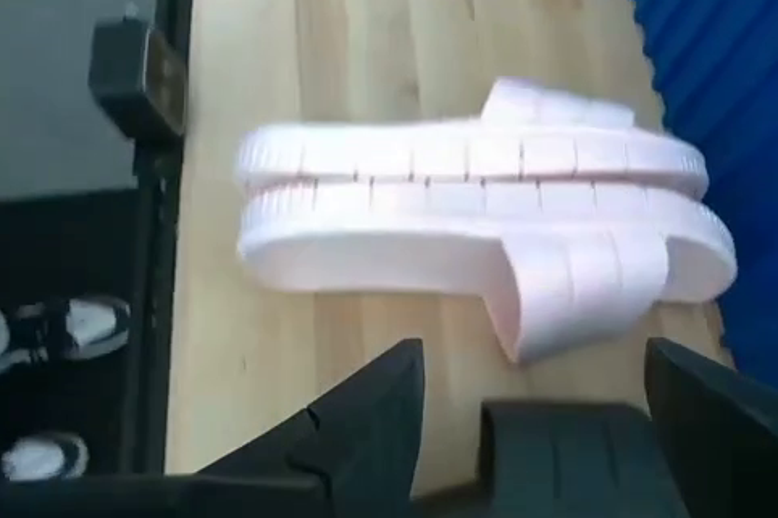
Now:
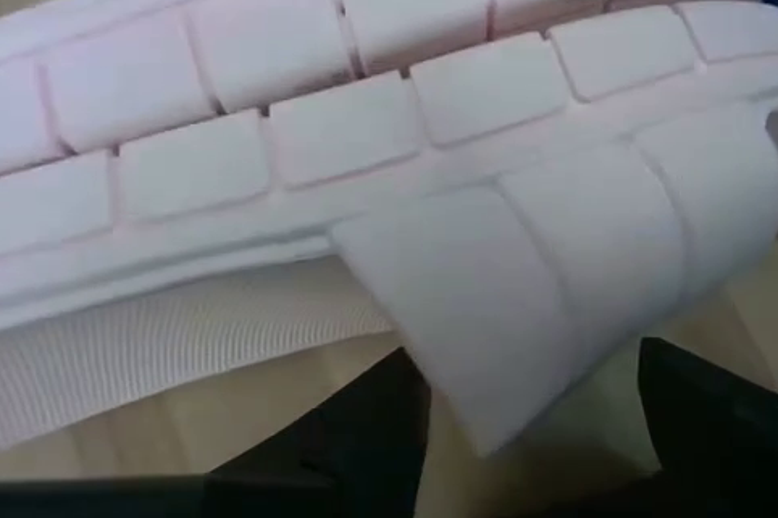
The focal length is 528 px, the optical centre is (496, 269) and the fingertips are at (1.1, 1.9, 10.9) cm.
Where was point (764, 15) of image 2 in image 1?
[678, 200]
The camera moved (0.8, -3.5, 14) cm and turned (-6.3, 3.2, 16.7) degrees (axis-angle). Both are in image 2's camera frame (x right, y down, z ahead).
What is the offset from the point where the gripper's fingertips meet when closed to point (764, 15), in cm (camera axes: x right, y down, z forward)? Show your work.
In image 1: (678, 200)
Lens distortion: small
Corrected for the turn = (678, 200) rotated by (6.3, -3.2, -16.7) degrees = (614, 96)
Shift in x = 614 − 764 = -150 px
Pixels from centre = 614 − 496 = 118 px
Depth = (focal length × move right − pixels from centre × move ahead) / shift = (528 × 0.8 − 118 × 14) / (-150) = (422.4 − 1652) / (-150) = -1229.6 / (-150) = 8.2 cm
Right of the camera = (x − centre x) × depth / focal length = (764 − 496) × 8.2 / 528 = 4.2 cm
Down from the camera = (y − centre y) × depth / focal length = (15 − 269) × 8.2 / 528 = -3.9 cm
Offset = (right, down, depth) − fingertips = (4.2, -3.9, 8.2) − (1.1, 1.9, 10.9) = (3.1, -5.8, -2.7) cm
If I closed now, would that point be between the fingertips? no
